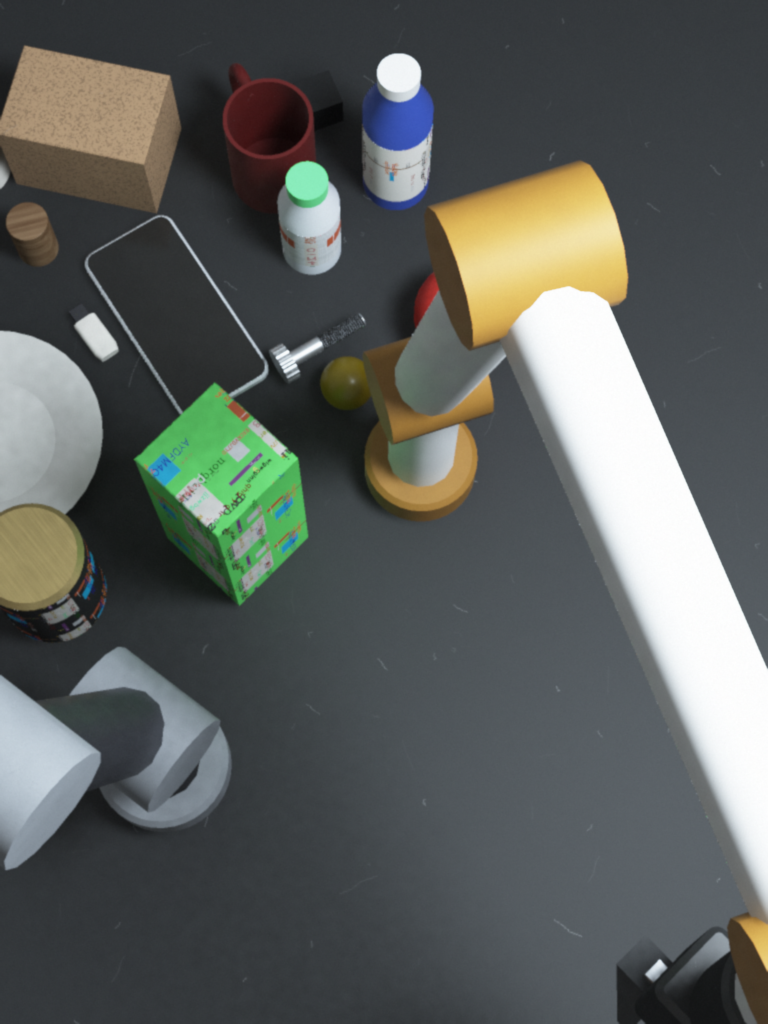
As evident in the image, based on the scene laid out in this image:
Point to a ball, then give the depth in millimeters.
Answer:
[345, 383], 1259 millimeters

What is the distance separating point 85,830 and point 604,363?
0.65m

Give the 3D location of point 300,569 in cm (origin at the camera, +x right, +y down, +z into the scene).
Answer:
(-6.1, 4.2, 125.9)

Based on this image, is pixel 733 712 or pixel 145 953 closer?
pixel 733 712

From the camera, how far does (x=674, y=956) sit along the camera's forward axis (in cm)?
118.4

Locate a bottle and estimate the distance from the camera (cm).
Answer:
(309,219), 124.3 cm

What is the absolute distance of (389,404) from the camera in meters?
1.07

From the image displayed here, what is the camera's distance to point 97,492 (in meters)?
1.27

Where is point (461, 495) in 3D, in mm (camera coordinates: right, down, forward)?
(56, -12, 1245)

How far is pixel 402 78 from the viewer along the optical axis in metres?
1.19

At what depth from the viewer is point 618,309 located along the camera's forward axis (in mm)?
1319

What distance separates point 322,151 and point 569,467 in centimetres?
70.6

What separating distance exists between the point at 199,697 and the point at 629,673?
0.31m

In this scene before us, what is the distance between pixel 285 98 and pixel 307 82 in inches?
2.17

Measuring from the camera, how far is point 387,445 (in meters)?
1.25

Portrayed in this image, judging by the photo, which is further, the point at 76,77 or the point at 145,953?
the point at 76,77

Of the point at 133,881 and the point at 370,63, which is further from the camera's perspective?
the point at 370,63

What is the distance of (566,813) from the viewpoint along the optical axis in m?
1.21

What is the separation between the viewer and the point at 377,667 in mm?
1239
